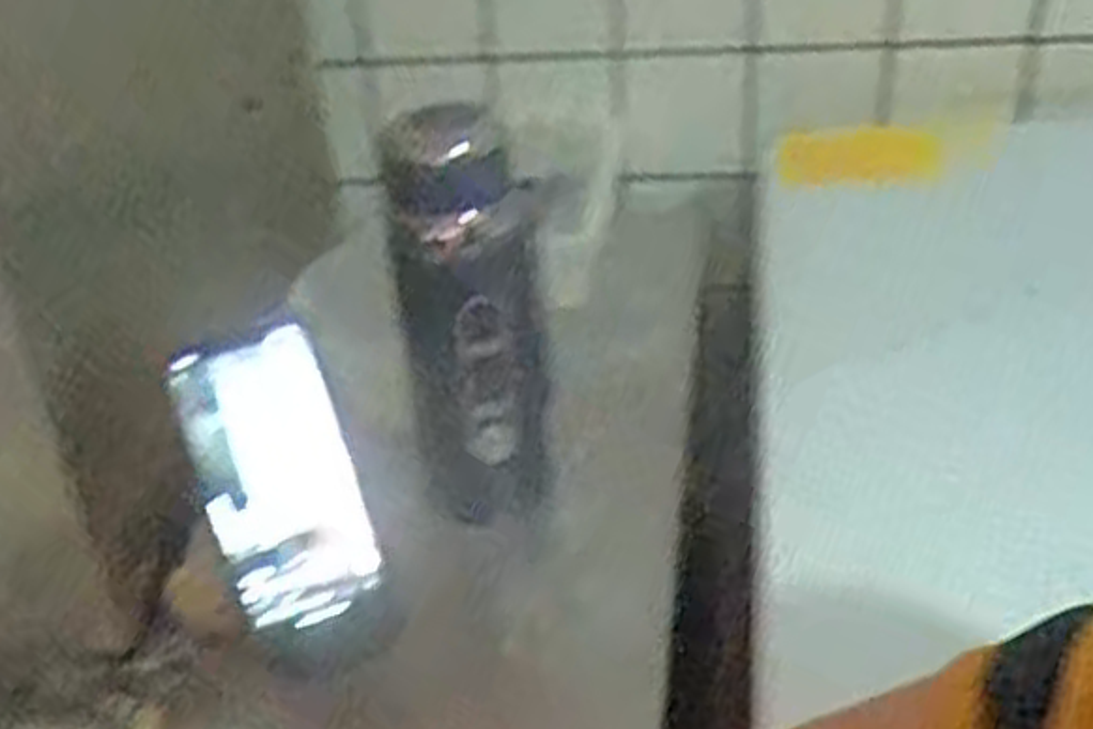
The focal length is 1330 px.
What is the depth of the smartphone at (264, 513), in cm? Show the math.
Opposite edges: (234, 341), (335, 662)
Real size across the view ≈ 16.2 cm
Size in the image = √((335 − 234)² + (662 − 341)²) = 337 px
Depth = focal length × real size ÷ size in the image = 1330 × 16.2 ÷ 337 = 63.9 cm
